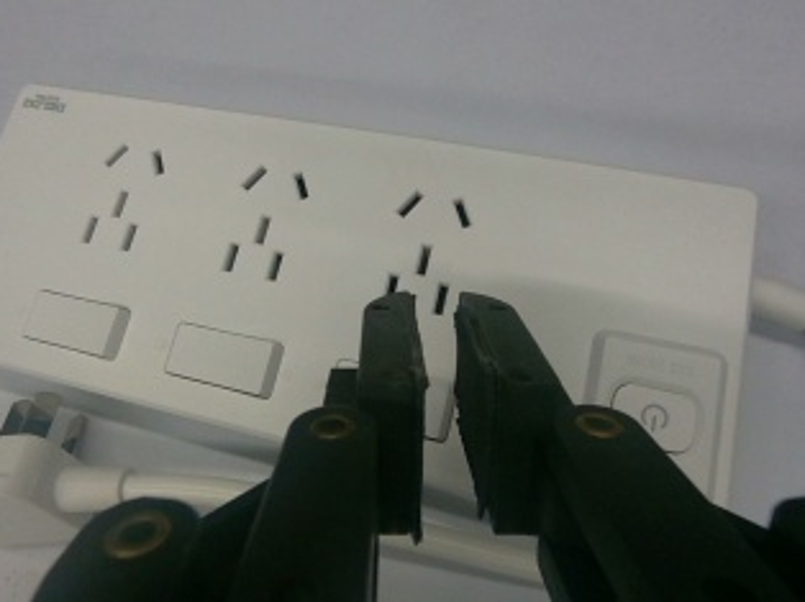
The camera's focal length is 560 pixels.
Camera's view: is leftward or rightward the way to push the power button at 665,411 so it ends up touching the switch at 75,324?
leftward
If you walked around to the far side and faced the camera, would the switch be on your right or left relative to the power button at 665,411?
right
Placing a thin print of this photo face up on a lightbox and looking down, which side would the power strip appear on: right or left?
left
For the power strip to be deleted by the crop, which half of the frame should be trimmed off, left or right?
left
